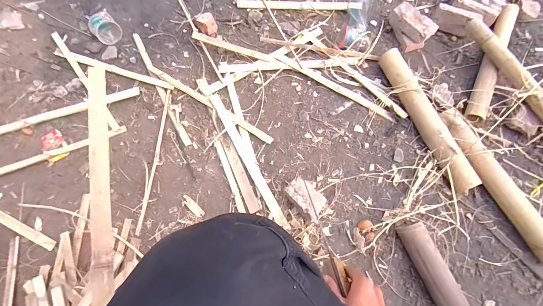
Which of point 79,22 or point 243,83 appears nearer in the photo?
point 243,83

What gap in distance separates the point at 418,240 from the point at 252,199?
50.3 centimetres

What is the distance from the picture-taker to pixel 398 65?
3.241ft

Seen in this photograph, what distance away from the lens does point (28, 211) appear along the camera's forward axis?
86.4 cm

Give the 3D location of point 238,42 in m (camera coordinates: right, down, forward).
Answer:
(-0.137, -0.463, 1.107)

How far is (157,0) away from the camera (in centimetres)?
118.9

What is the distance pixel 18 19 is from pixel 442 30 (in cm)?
183.4

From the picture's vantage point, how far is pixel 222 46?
1.090 meters

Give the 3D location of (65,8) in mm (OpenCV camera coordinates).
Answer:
(-922, -642, 1183)

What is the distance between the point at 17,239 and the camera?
32.30 inches

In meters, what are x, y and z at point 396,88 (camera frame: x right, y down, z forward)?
(0.452, -0.234, 0.957)

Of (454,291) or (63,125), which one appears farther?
(63,125)

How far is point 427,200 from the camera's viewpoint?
0.855m

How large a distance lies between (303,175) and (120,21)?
1020 mm

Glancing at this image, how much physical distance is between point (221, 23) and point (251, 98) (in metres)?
0.391

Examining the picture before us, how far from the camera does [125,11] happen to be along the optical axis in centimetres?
117.2

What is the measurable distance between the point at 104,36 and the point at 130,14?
6.62 inches

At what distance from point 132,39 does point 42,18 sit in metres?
0.419

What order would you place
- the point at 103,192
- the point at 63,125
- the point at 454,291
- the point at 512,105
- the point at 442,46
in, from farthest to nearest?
the point at 442,46 > the point at 63,125 > the point at 512,105 > the point at 454,291 > the point at 103,192

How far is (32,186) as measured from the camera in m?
0.889

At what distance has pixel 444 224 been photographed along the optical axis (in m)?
0.833

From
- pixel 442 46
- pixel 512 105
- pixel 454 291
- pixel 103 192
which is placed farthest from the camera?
pixel 442 46

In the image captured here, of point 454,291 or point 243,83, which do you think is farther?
point 243,83
